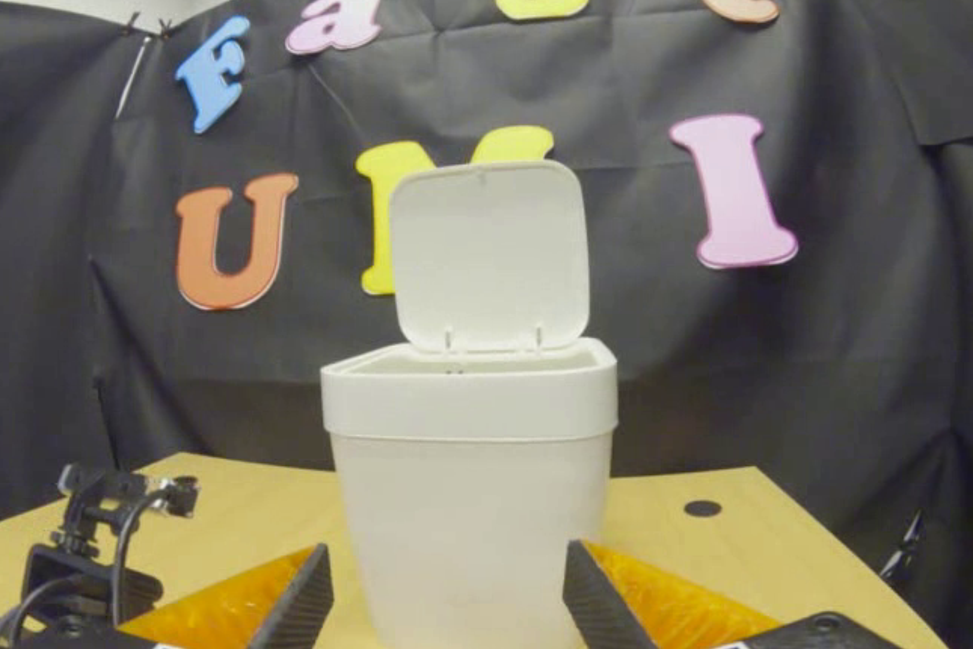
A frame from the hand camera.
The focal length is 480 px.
### Would the bin lid go between two walls 5 in apart?
no

### What is the depth value of the bin lid?
17.8 in

